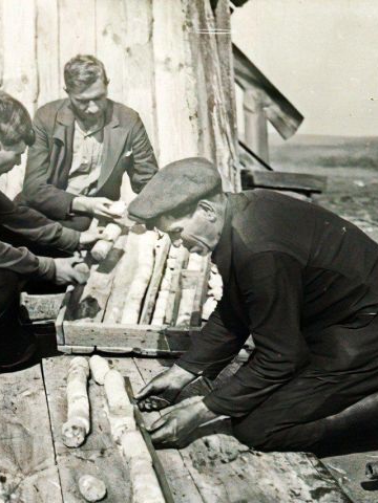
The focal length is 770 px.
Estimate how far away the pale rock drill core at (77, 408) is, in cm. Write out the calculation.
Edge pixels: (75, 356), (75, 447)
Real size ≈ 37.5 cm
Size in the image = 447 - 356 = 91 px
Distance from the camera = focal length * real size / size in the image = 770 * 37.5 / 91 = 317.3 cm
